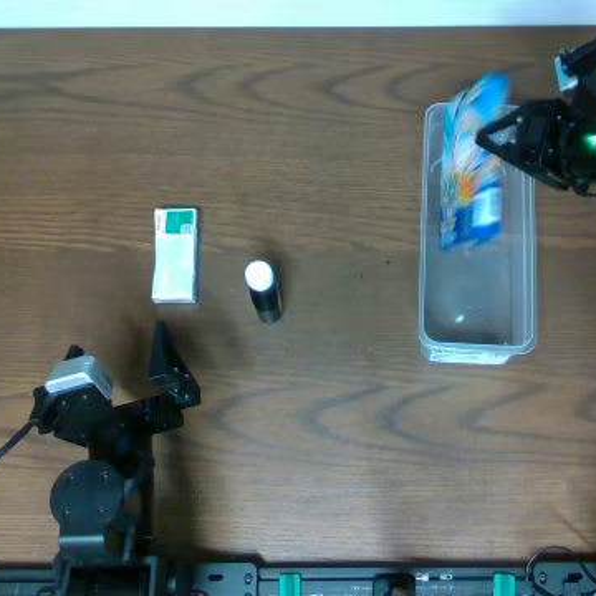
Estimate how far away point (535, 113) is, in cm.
73.0
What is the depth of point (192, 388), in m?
0.73
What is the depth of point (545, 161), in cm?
71.4
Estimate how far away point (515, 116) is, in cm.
75.4
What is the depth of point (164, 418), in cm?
70.6
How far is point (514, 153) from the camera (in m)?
0.74
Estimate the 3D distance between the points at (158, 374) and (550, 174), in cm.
41.9
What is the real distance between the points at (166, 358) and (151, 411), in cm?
5.0
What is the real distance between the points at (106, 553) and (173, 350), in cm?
21.1
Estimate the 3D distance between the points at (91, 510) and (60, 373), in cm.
19.0
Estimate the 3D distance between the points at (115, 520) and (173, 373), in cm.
14.4
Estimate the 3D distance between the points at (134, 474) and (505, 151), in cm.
46.7
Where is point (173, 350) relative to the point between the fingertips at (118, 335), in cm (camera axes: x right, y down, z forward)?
5.8, 1.4, -1.4
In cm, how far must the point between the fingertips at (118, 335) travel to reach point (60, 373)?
6.6
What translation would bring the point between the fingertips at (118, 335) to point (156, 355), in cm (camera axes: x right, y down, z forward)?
5.1, 1.6, -4.9
